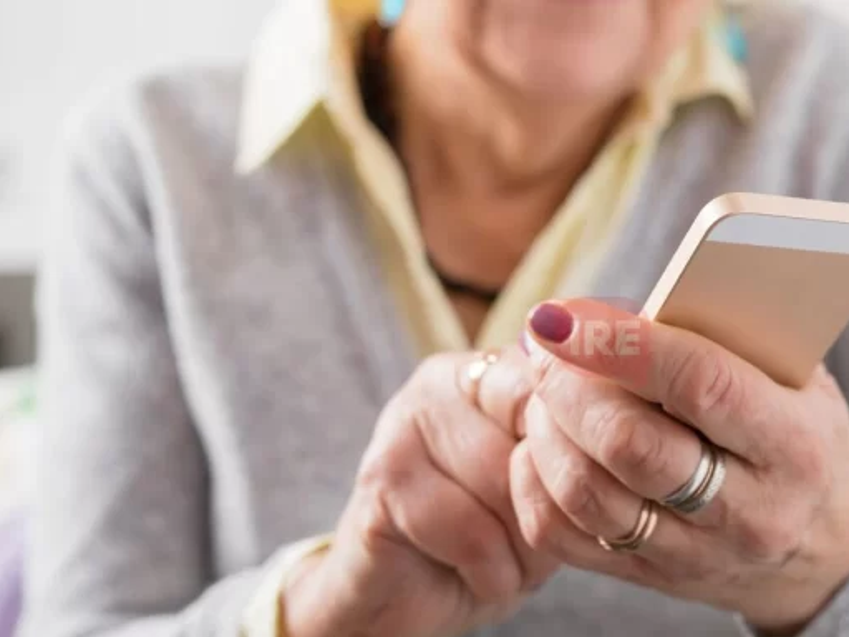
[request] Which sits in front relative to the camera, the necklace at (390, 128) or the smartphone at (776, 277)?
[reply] The smartphone is the nearer one.
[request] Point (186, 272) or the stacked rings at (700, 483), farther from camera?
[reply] I think point (186, 272).
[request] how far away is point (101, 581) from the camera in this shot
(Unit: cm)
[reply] Somewhere near 65.3 cm.
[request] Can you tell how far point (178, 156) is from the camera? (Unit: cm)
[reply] It's about 68.9 cm away.
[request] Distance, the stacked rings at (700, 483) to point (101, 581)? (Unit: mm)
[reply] Roughly 317 mm in a straight line.
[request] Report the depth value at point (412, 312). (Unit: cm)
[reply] The depth is 68.8 cm.
